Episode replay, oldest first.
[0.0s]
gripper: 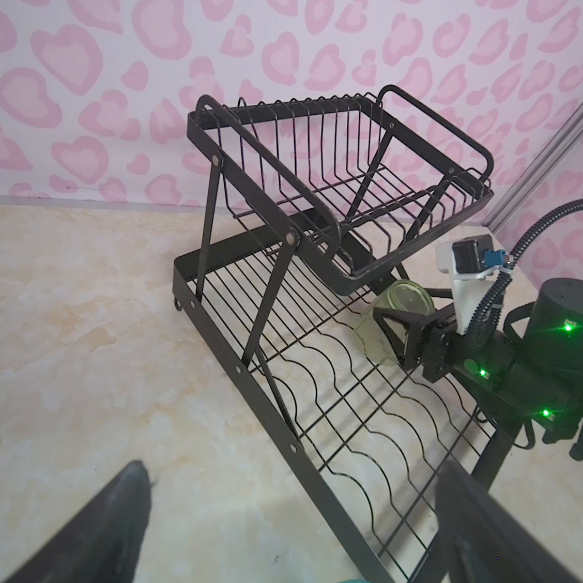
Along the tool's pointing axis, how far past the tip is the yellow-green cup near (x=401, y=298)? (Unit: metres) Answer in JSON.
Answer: {"estimate_m": 0.328}
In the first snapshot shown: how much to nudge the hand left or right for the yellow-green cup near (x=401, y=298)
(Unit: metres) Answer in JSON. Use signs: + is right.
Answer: {"right_m": 0.143}
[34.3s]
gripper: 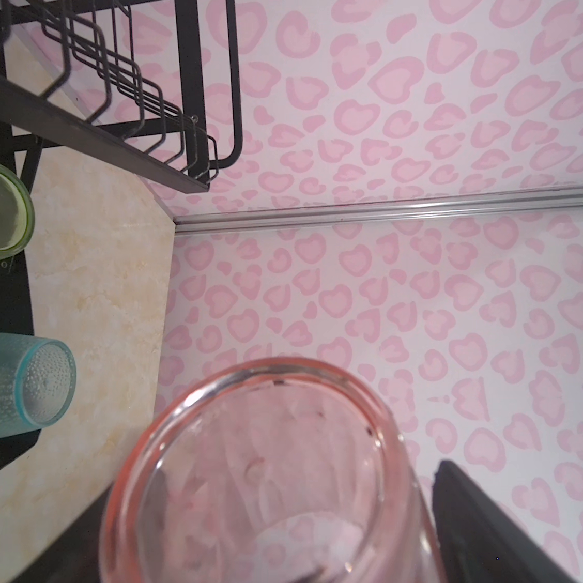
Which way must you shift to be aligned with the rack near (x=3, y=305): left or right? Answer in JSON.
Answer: {"estimate": "left"}
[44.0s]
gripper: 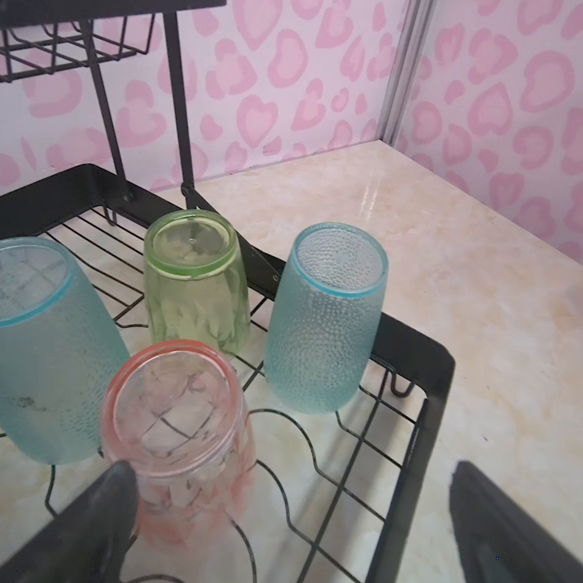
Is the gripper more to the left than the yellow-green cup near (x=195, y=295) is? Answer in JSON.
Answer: {"estimate": false}
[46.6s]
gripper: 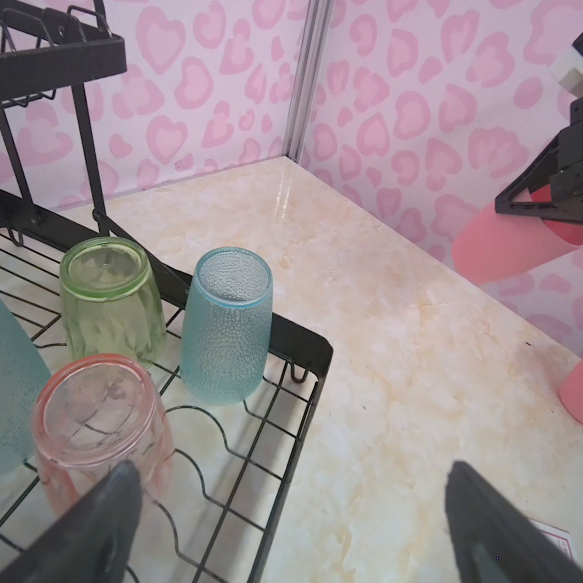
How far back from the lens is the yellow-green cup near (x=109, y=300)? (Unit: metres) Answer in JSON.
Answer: {"estimate_m": 0.252}
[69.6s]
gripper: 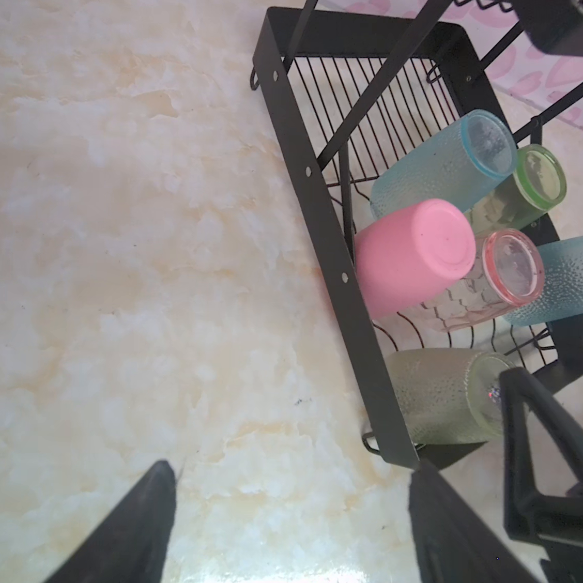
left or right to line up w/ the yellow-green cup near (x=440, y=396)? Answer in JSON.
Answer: {"estimate": "right"}
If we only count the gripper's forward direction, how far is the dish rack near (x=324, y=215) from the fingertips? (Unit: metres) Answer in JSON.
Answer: {"estimate_m": 0.233}
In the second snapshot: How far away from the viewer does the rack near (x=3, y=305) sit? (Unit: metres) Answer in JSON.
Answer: {"estimate_m": 0.313}
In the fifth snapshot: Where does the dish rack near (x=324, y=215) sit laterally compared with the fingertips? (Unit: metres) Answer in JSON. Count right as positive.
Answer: {"right_m": 0.029}
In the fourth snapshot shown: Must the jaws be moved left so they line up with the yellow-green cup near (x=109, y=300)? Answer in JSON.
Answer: {"estimate": true}
